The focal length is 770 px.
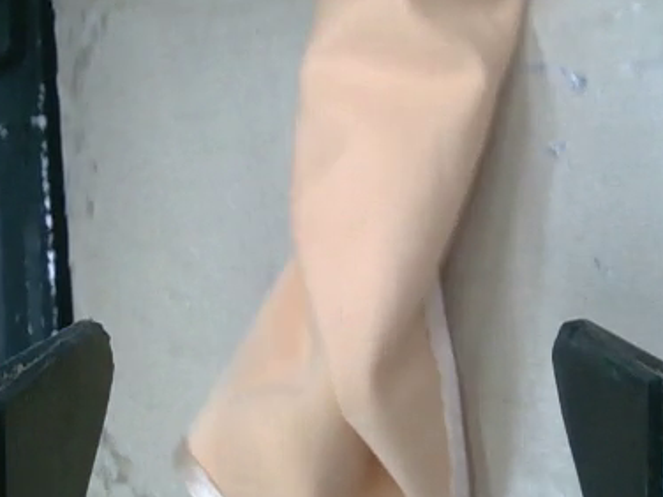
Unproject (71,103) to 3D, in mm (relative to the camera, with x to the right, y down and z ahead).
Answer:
(-125, -70, 371)

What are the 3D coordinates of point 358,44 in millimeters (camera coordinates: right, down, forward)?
(8, -58, 219)

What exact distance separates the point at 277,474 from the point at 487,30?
0.137 meters

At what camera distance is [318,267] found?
0.213 meters

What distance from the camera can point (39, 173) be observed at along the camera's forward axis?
37.4cm

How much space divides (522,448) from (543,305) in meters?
0.041

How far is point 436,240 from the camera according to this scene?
208 millimetres

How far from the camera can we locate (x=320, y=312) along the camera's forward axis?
0.689 feet

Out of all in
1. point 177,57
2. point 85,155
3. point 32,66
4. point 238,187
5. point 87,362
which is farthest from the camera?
point 32,66

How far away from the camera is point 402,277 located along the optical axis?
0.671 ft

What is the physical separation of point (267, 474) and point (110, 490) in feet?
0.458

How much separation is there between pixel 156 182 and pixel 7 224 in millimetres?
107

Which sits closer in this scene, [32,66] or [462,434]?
[462,434]

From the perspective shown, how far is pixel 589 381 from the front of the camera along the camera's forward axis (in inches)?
5.15

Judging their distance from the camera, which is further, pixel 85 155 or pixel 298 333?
pixel 85 155

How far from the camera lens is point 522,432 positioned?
0.708 ft

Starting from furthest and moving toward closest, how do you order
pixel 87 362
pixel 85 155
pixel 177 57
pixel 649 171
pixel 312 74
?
pixel 85 155
pixel 177 57
pixel 312 74
pixel 649 171
pixel 87 362

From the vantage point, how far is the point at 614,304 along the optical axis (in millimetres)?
205

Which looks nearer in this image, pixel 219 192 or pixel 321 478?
pixel 321 478

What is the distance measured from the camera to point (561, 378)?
0.485ft

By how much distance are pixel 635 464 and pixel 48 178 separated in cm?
32.6

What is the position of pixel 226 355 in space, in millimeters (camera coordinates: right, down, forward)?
(-39, 40, 289)

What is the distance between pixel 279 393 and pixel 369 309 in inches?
1.44
